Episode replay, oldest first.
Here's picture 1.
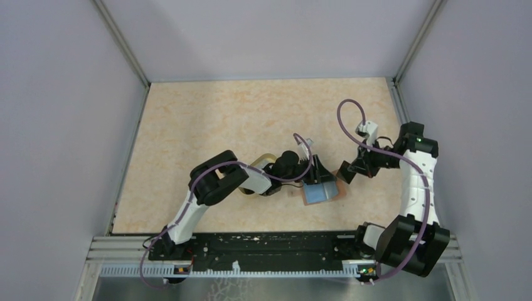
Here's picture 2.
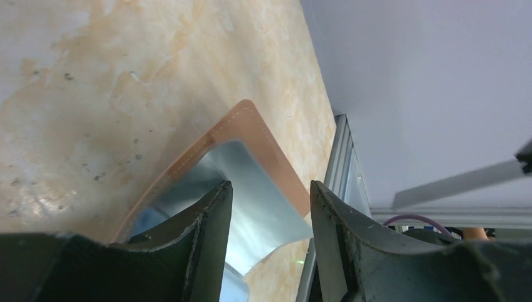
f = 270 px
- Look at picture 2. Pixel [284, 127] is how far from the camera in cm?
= 28
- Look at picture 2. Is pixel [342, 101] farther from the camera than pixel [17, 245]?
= yes
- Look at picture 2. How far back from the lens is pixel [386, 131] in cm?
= 55
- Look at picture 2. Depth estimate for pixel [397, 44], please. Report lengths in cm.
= 44
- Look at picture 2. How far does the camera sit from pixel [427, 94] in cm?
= 48
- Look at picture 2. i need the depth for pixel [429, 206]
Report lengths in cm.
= 63
